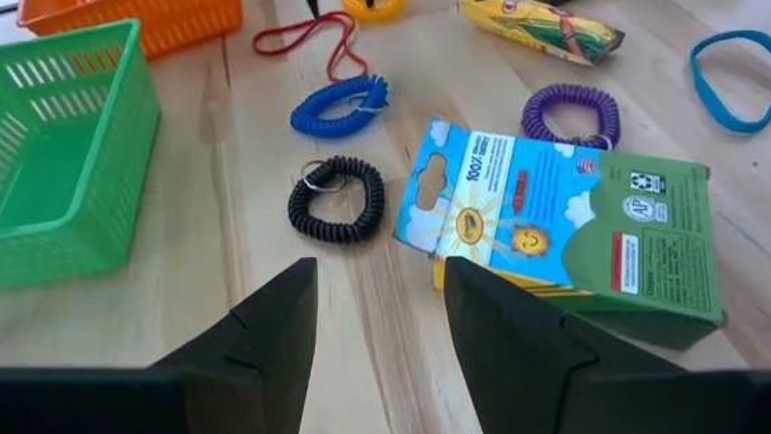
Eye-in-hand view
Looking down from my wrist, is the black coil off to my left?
Yes.
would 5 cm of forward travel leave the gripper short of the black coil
Yes.
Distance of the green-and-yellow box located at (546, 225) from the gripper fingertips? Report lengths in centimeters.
9.6 cm.
